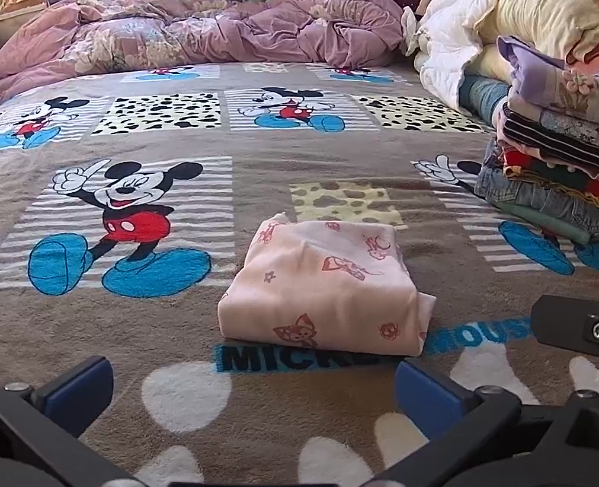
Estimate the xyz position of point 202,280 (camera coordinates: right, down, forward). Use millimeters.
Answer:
(-98, 37, 441)

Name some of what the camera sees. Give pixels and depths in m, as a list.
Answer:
- pink garment (326, 286): 0.357 m
- bed (193, 399): 0.321 m

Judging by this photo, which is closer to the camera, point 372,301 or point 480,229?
point 372,301

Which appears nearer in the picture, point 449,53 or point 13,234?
point 13,234

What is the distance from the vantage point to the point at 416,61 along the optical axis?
57.31 inches

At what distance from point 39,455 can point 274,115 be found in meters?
0.912

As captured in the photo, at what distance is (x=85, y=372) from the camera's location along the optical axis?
111mm

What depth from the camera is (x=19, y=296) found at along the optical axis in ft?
1.278

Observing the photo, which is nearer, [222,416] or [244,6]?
[222,416]

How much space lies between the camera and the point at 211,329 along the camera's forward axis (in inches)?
15.23

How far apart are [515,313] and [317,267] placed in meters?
0.231

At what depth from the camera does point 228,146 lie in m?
0.751

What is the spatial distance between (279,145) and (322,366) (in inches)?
18.97

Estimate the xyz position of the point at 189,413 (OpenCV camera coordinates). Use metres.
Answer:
(-0.082, 0.129, 0.309)

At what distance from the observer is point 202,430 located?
29.9cm

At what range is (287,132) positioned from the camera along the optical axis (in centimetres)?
82.7

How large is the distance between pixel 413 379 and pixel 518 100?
1.782 feet

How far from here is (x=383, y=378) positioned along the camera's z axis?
14.09 inches
